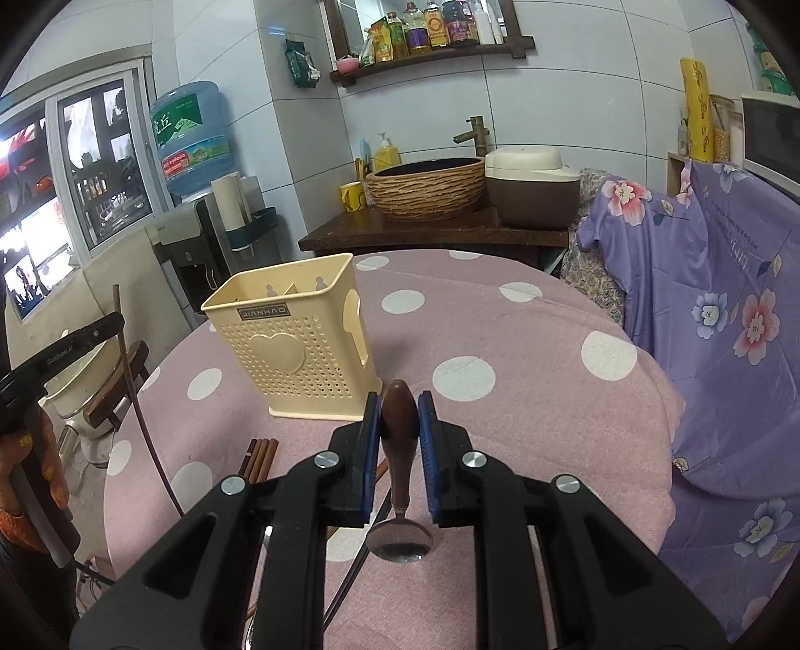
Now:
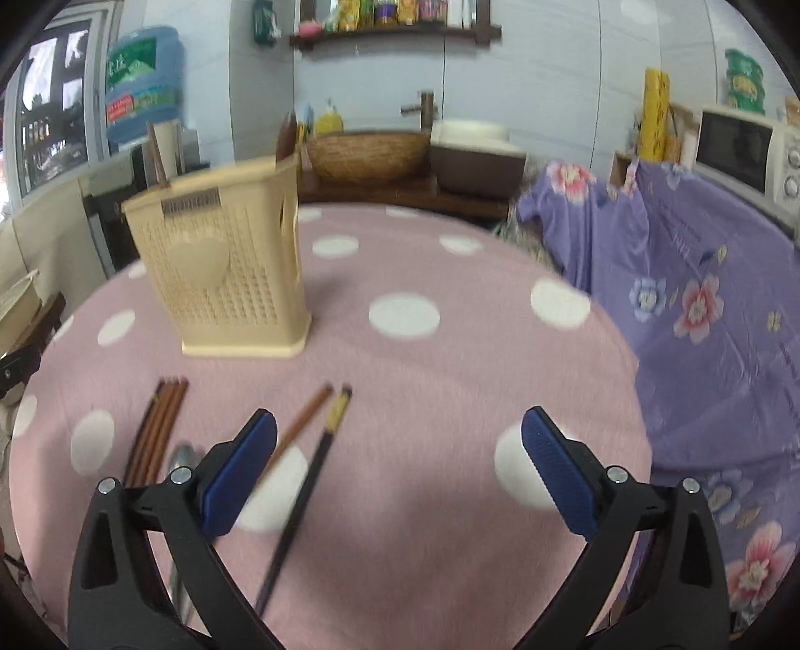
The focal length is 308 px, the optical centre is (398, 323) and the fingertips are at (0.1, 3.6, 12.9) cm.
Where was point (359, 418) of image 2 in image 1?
[420, 475]
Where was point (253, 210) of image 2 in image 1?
[318, 317]
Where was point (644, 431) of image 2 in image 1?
[670, 486]
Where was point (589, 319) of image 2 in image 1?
[634, 372]
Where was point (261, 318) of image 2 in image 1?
[336, 392]
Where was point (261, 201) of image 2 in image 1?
[324, 311]
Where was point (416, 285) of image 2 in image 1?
[476, 343]
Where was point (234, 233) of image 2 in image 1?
[304, 333]
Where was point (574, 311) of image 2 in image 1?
[621, 364]
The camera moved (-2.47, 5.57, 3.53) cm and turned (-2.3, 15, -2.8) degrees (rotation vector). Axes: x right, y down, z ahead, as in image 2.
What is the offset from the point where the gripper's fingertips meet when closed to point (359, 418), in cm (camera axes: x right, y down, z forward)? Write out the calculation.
Same point in image 1: (420, 475)
Lens distortion: too large to triangulate
Depth ≈ 20.9 cm
Right of the camera ≈ -2.7 cm
Down from the camera ≈ 6.7 cm
Offset = (right, down, depth) - fingertips = (-2.7, 6.7, 20.9) - (0.1, 3.6, 12.9) = (-2.8, 3.1, 8.0) cm
Would the fingertips close on that exact spot? no
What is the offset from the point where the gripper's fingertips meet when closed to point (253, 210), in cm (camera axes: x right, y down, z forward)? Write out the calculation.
Same point in image 1: (318, 317)
Lens distortion: too large to triangulate
Depth ≈ 17.5 cm
Right of the camera ≈ -9.5 cm
Down from the camera ≈ -7.4 cm
Offset = (right, down, depth) - fingertips = (-9.5, -7.4, 17.5) - (0.1, 3.6, 12.9) = (-9.6, -11.0, 4.6) cm
Would the fingertips close on that exact spot? no
